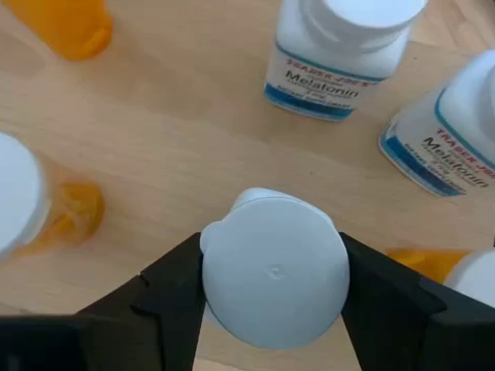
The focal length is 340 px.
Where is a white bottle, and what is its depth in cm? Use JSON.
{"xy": [340, 36], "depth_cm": 10.9}
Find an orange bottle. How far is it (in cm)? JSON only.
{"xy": [70, 24], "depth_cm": 15.5}
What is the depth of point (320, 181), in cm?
18.0
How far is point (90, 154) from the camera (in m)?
0.18
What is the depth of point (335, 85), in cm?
14.1
